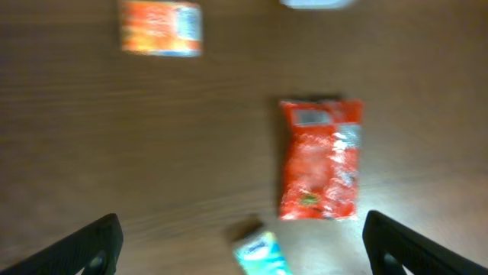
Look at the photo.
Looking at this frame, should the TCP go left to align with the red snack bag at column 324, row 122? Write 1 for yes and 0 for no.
0

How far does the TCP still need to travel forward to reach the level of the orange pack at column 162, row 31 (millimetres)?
Something like 224 millimetres.

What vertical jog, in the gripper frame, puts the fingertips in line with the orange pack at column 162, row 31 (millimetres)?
Move 58 millimetres up.

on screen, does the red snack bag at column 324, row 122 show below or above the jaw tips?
In the image, the red snack bag at column 324, row 122 is above the jaw tips.

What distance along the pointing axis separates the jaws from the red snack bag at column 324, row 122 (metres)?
The red snack bag at column 324, row 122: 0.213 metres.

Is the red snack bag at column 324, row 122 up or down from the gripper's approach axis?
Shift down.

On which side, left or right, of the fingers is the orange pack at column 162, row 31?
Should be left.

